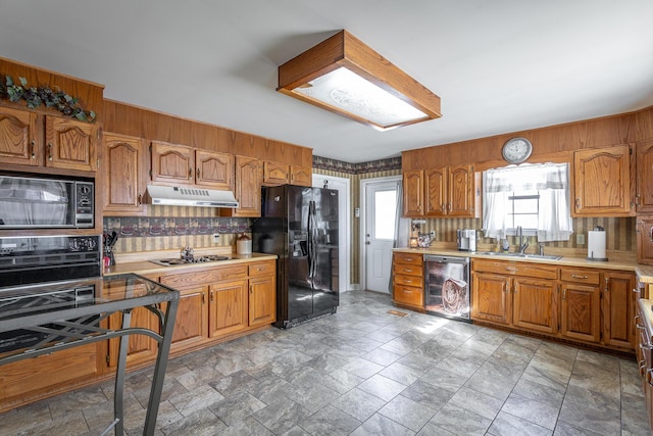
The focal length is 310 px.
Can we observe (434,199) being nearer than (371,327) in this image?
No

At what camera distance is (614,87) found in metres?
2.57

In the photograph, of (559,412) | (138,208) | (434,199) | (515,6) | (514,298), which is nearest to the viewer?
(515,6)

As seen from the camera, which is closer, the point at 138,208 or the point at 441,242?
the point at 138,208

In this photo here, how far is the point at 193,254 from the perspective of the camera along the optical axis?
3.58 metres

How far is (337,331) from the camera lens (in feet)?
12.1

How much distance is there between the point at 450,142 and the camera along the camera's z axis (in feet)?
14.4

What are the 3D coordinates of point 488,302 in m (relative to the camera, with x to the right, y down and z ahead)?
(1.98, 1.04, 3.79)

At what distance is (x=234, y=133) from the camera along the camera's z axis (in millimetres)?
3807

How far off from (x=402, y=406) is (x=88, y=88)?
3470mm

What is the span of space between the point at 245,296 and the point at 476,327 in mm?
2847

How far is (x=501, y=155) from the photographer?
398 cm

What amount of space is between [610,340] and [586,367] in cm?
49

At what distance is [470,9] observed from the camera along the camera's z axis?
5.41ft

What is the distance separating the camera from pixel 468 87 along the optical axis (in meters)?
2.57

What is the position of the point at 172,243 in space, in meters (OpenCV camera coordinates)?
(-1.76, 0.29, 3.55)

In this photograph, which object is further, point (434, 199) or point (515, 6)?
point (434, 199)

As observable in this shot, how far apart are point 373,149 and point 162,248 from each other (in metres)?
3.20

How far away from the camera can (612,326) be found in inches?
119

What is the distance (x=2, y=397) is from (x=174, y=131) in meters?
2.54

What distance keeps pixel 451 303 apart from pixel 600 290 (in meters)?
1.53

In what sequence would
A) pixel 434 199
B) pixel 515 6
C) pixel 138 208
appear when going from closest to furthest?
1. pixel 515 6
2. pixel 138 208
3. pixel 434 199

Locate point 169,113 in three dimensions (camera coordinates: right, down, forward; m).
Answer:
(-1.64, -1.09, 3.24)
